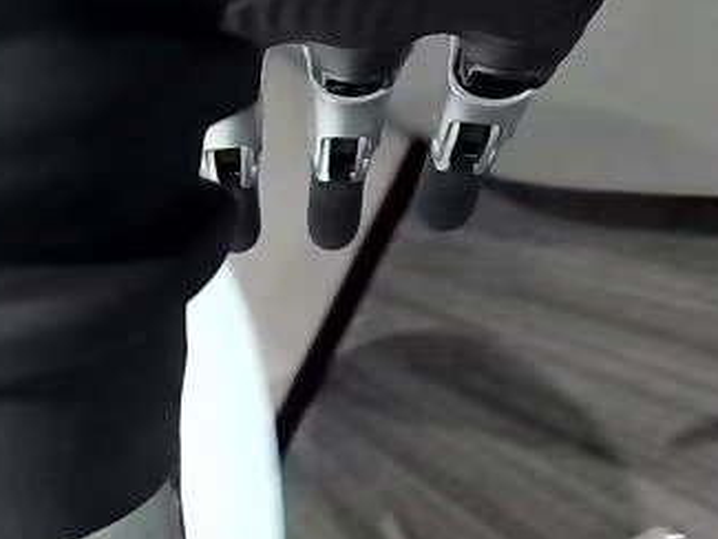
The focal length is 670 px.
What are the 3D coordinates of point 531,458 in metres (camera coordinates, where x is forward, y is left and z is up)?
(0.726, -0.181, -0.201)

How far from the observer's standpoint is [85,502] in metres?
0.059

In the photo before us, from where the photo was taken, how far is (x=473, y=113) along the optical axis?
160mm

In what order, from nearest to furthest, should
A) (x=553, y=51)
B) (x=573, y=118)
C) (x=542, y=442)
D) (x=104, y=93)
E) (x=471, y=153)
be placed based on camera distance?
(x=104, y=93), (x=553, y=51), (x=471, y=153), (x=573, y=118), (x=542, y=442)

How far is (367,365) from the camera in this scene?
3.041 ft

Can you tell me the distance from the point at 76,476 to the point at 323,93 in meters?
0.123

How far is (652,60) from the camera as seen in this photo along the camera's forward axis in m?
0.432

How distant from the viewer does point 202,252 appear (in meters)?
0.061

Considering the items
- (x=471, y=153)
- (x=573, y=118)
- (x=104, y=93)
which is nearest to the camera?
(x=104, y=93)

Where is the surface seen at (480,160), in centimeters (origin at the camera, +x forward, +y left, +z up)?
(18.2, -2.9, 2.6)

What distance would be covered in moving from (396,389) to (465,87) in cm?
75.6

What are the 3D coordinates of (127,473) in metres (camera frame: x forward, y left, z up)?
(0.061, 0.023, -0.020)

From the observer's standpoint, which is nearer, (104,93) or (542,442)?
(104,93)

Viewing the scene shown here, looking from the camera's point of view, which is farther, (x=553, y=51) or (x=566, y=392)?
(x=566, y=392)

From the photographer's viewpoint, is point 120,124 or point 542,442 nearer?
point 120,124

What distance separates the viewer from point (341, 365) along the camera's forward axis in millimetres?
958

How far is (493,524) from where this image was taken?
2.353ft

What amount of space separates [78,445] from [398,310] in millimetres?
878

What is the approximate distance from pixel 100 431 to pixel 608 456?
0.697 metres

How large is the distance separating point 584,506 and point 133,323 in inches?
27.43

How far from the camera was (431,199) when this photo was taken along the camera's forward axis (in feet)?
0.652

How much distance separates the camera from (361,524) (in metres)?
0.824

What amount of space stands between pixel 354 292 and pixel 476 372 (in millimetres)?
246
